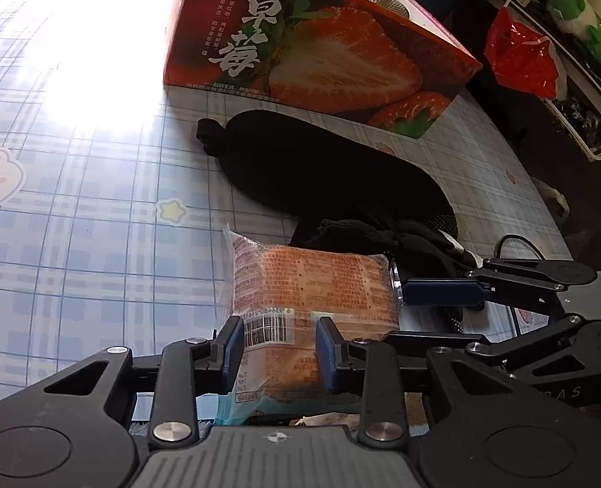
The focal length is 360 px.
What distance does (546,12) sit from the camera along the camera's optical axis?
1.723ft

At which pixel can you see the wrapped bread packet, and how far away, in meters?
[308, 291], 0.176 meters

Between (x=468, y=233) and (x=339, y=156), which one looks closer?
(x=339, y=156)

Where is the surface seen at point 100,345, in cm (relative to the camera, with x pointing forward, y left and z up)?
(15.7, 10.0, -5.2)

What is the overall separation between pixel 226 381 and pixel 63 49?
0.339 m

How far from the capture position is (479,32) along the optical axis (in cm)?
63.3

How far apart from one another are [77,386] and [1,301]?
0.122 m

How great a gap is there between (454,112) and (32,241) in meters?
0.618

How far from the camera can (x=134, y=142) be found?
23.2 centimetres

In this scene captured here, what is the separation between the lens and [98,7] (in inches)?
12.16

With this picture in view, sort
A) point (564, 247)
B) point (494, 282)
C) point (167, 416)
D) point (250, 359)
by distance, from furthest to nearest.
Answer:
point (564, 247)
point (494, 282)
point (250, 359)
point (167, 416)

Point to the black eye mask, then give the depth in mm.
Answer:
(333, 171), 278 mm

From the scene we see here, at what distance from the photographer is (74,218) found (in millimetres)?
184

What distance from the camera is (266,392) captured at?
14.6cm

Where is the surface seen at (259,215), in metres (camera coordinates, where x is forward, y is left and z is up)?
(0.248, 0.028, 0.020)

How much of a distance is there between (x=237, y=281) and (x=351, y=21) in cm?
23.5

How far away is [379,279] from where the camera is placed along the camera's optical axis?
0.673ft

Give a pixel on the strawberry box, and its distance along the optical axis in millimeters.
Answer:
(313,55), 286 millimeters

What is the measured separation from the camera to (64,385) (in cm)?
6.9

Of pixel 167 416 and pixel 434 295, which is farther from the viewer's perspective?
pixel 434 295
